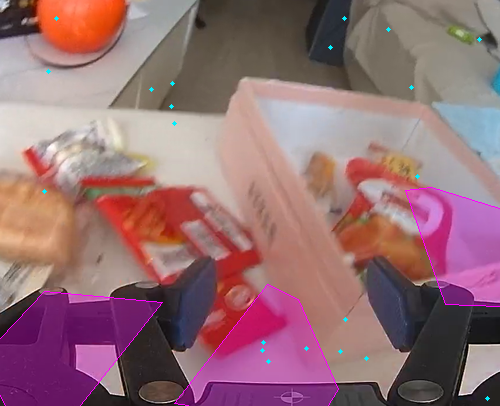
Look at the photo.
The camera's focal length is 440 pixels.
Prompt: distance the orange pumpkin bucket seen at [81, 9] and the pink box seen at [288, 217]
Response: 21 inches

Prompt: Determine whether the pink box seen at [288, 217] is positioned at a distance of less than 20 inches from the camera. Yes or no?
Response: Yes

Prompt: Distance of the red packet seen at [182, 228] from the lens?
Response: 10 inches

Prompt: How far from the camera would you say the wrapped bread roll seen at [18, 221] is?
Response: 8 inches

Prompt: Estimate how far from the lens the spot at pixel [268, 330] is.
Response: 9 inches

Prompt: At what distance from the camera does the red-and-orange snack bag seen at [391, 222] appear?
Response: 11 inches

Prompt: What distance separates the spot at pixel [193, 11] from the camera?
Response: 43 inches

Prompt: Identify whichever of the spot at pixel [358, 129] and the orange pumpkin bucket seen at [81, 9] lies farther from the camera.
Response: The orange pumpkin bucket seen at [81, 9]

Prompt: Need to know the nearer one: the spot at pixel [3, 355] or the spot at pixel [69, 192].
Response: The spot at pixel [3, 355]

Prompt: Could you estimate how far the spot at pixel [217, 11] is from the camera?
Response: 89 inches

